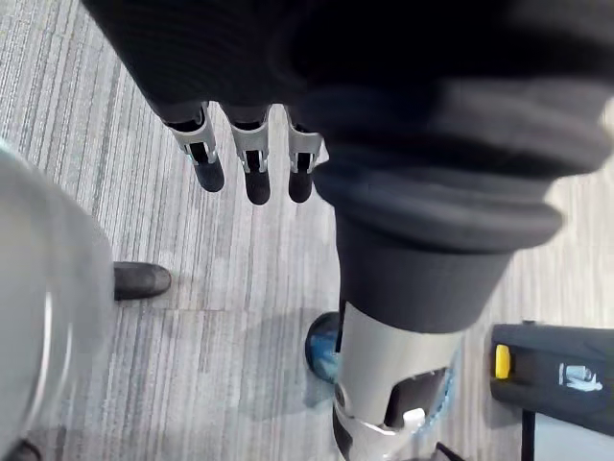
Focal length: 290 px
How far is the small bin at (320, 351) from where the picture was taken?
Answer:
65.5 cm
How far is the spot at pixel (159, 87) from where the picture was taken?
Answer:
7.8 cm
How far is the large trash can at (552, 369) from where the picture was taken?
Answer:
107.4 cm
How far is the spot at pixel (230, 284) from where the picture was taken?
Answer:
59.6 cm
How far is the spot at pixel (68, 109) from where the picture was taken?
Answer:
48.9 cm
How far is the spot at pixel (81, 60) from where the picture was taken?
Answer:
50.6 cm
camera to the spot at pixel (570, 364) distance pls
Answer:
104.4 cm
Compute the depth of the spot at pixel (139, 209) in camera coordinates.
Answer:
52.3 cm
